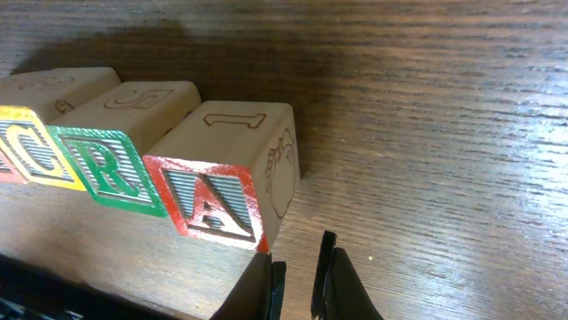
(1) At what distance from the camera does the spot at (540, 120) appear? Use a full sentence.
Solution: The camera sees the spot at (540, 120) at a depth of 0.067 m.
(2) Tell me how far into the scene the spot at (123, 245) sits, measured from the camera. Use a full sentence.
Solution: The distance from the camera to the spot at (123, 245) is 0.182 m.
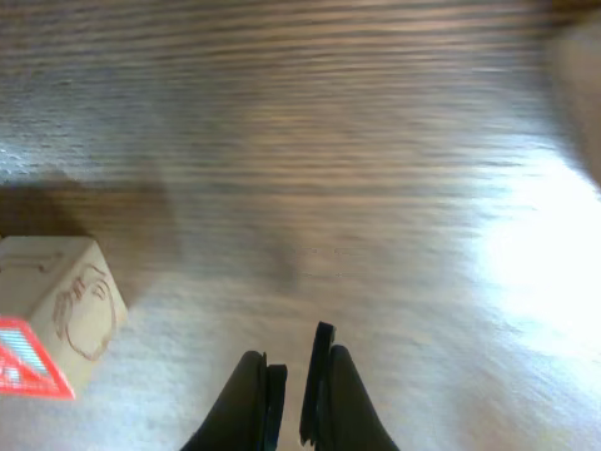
(3) At what distance from the camera does the spot at (592, 273) appear? Use a full sentence.
Solution: The camera sees the spot at (592, 273) at a depth of 0.098 m.
(4) Tell me how far into the scene the spot at (288, 21) sits, measured from the camera. Use a full sentence.
Solution: The distance from the camera to the spot at (288, 21) is 0.073 m.
